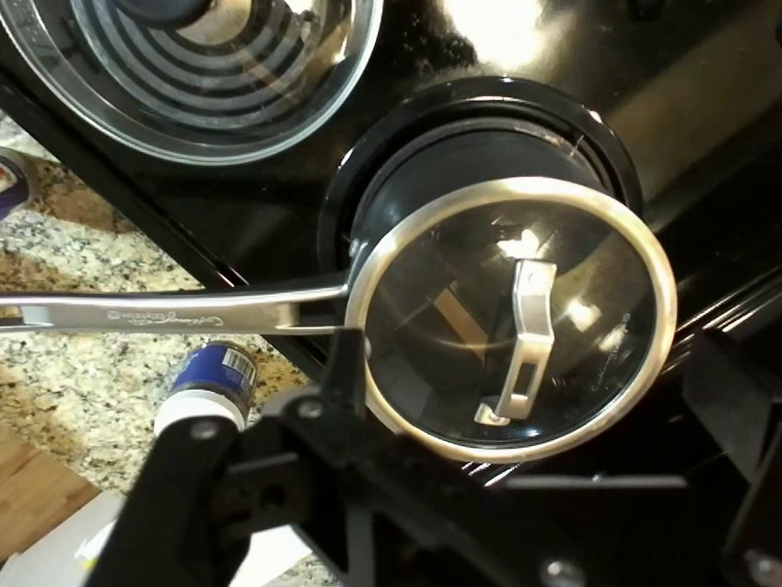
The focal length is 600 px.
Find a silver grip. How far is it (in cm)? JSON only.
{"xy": [534, 301], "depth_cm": 29.8}
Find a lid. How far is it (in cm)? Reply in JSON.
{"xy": [499, 318], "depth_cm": 32.0}
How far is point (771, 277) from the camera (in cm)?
47.2
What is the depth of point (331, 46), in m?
0.356
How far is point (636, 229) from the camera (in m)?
0.303
